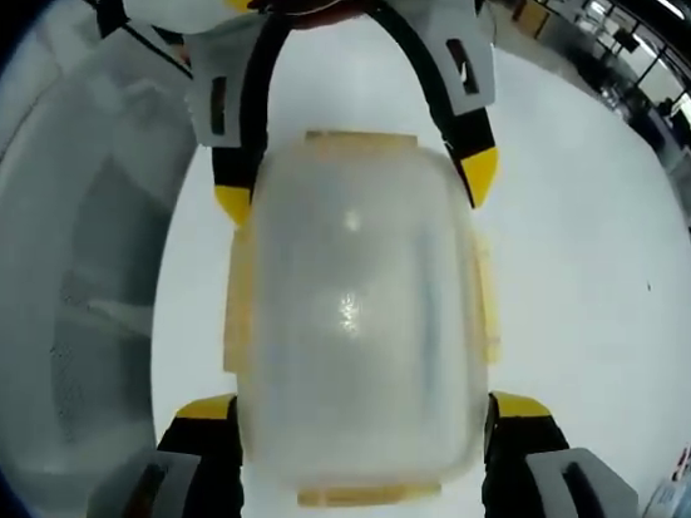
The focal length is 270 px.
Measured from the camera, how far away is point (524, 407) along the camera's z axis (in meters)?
0.07

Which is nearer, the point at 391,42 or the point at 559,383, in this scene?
the point at 559,383

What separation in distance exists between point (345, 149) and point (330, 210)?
0.140 ft

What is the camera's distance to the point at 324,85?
256 mm

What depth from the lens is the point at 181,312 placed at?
6.75 inches

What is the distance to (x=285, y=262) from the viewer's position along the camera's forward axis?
0.13m

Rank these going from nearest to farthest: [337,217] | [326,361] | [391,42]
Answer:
[326,361] → [337,217] → [391,42]

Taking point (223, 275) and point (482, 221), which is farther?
point (482, 221)

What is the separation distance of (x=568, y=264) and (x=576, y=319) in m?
0.06

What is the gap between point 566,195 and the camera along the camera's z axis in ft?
0.73

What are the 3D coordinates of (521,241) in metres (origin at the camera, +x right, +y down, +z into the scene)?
(0.155, -0.017, 0.199)

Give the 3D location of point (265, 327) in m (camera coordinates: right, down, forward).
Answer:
(-0.038, 0.032, 0.119)

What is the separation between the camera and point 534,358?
6.51 inches

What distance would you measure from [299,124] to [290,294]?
0.601ft

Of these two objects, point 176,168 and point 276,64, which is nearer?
point 176,168

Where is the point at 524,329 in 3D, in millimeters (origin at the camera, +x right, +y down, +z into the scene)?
(144, 56, 173)

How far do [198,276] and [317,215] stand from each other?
11.4cm

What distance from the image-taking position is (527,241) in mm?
199

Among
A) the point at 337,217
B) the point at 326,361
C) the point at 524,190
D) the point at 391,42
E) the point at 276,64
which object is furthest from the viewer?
the point at 391,42

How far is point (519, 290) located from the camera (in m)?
0.18

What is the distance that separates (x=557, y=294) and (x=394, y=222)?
18.0 centimetres

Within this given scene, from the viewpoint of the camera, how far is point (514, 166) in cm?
22.9

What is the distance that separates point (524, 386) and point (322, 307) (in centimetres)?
17.5
